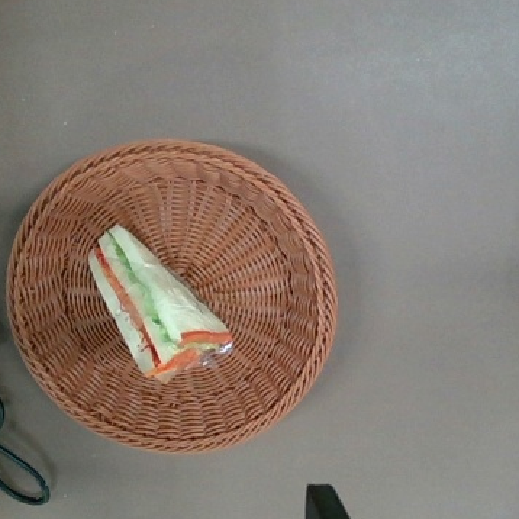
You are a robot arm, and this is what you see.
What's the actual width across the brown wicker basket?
29.0 cm

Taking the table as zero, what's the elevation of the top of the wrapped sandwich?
13.0 cm

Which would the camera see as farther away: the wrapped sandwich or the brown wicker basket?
the brown wicker basket

